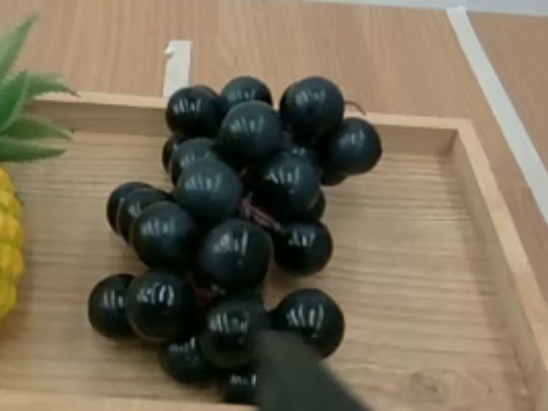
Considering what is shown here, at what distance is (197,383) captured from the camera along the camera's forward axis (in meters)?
0.238

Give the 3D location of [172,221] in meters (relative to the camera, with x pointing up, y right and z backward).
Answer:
(-0.005, -0.030, -0.234)

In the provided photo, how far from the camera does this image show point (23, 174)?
1.034 feet

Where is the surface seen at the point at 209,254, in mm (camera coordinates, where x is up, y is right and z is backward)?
(-14, -19, -227)

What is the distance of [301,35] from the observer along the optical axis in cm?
44.3

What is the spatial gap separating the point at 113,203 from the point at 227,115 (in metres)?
0.051

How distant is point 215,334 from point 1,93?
12.4 centimetres

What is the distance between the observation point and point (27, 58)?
1.300 ft

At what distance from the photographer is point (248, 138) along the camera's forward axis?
0.265m

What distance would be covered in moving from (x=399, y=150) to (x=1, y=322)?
0.601ft

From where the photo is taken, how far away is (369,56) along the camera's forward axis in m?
0.434

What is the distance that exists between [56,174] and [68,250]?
0.044 m

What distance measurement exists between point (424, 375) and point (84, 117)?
0.174 metres

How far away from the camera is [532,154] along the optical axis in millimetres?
380

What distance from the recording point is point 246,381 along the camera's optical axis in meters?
0.232

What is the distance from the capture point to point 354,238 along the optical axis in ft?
1.015

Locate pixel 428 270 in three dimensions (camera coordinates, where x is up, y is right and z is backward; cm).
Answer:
(-2.4, 5.6, -30.0)
